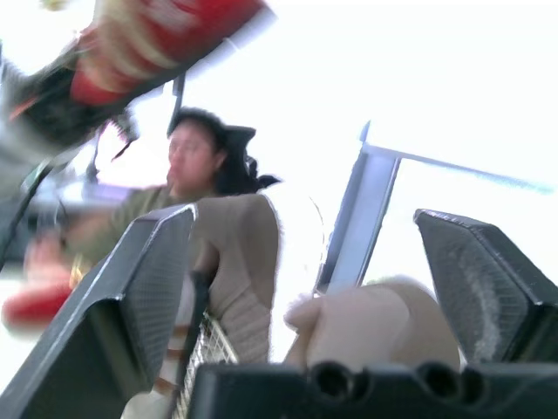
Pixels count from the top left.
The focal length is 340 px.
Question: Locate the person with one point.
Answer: (204, 166)

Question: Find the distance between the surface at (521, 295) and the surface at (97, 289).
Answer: 8 cm

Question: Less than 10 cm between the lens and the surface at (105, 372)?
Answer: yes

